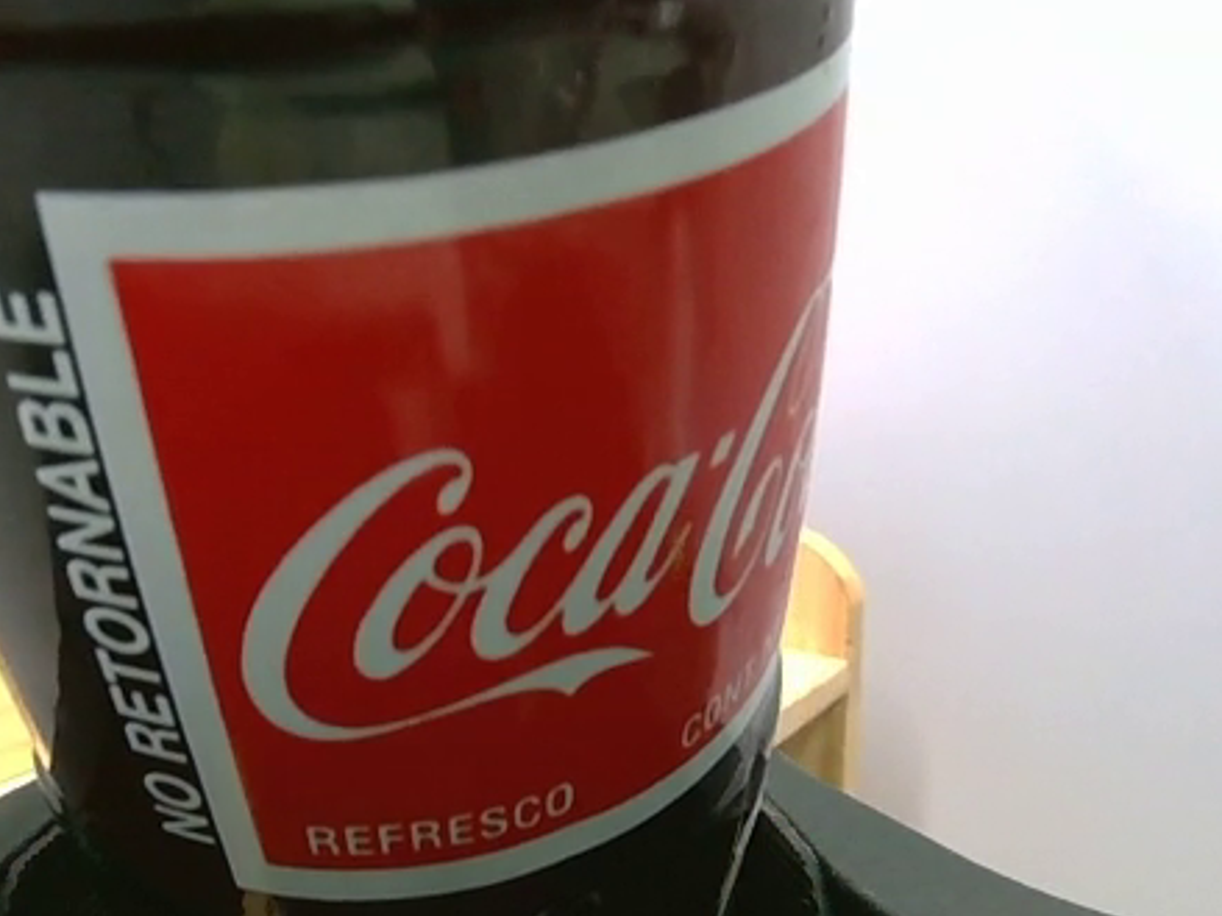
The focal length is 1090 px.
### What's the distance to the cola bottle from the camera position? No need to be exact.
roughly 2 inches

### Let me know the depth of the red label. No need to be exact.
roughly 2 inches

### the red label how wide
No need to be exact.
roughly 2 inches

